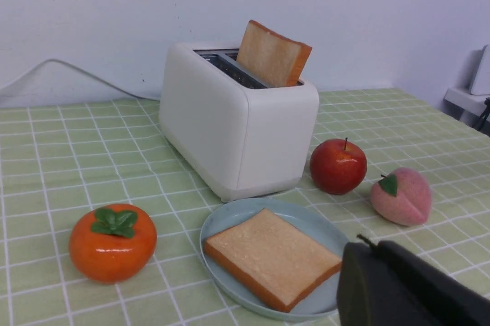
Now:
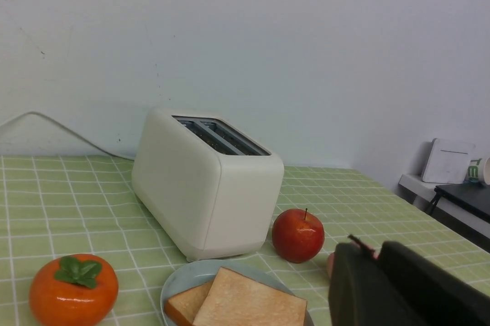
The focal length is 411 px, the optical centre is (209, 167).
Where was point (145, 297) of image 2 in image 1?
[185, 239]
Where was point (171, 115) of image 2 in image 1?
[193, 50]
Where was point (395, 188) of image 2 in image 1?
[440, 104]
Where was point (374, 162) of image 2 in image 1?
[418, 78]
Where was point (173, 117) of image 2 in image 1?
[195, 51]
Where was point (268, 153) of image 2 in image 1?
[301, 83]
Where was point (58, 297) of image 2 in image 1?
[97, 249]
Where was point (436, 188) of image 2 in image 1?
[487, 100]
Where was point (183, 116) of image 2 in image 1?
[205, 49]
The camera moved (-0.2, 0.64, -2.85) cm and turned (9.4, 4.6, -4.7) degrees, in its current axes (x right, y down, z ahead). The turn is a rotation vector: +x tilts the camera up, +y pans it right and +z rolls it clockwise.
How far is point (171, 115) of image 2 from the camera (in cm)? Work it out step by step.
Match in image 1: (193, 50)
Lens distortion: small
Corrected for the turn = (193, 50) rotated by (-9.4, -4.6, 4.7) degrees = (167, 118)
Shift in x = 167 - 171 = -4 px, too small to triangulate
Depth by eye: about 63.4 cm
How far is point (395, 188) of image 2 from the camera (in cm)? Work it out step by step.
Match in image 1: (440, 104)
Lens distortion: small
Corrected for the turn = (440, 104) rotated by (-9.4, -4.6, 4.7) degrees = (398, 190)
Shift in x = 398 - 395 = 3 px, too small to triangulate
Depth by eye: about 134.0 cm
